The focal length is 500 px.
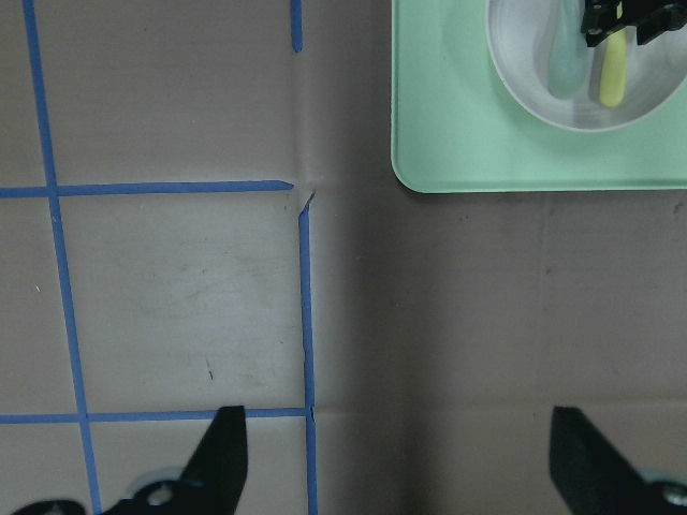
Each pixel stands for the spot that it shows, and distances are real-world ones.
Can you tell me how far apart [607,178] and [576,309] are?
5.34 inches

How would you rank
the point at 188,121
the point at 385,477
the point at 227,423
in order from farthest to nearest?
the point at 385,477 > the point at 188,121 > the point at 227,423

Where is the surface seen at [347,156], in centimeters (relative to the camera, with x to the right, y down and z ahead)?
(-0.1, -9.7, 47.9)

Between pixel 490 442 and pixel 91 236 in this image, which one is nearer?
pixel 91 236

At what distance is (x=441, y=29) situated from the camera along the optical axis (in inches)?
18.02

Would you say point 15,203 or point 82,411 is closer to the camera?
point 15,203

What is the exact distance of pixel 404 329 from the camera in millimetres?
512

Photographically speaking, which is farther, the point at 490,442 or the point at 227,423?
the point at 490,442

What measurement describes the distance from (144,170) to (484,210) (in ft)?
1.091

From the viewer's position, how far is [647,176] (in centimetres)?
49.2

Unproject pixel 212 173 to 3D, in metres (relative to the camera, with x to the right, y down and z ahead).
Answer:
(-0.131, -0.080, 0.477)

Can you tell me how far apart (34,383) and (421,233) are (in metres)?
0.425

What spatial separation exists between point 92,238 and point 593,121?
1.625 feet

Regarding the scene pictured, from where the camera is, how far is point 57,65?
17.95 inches

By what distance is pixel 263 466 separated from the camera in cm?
53.5

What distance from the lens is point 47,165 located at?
0.471 meters

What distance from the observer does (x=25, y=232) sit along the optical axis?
48.1 centimetres

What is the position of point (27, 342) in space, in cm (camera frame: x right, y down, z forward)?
(-32.5, 8.8, 50.2)

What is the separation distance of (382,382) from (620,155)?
1.083 ft

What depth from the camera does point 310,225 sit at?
19.26 inches

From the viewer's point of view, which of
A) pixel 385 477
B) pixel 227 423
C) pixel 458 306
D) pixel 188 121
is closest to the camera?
pixel 227 423

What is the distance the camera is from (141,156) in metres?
0.472

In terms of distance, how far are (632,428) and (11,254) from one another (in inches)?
26.46
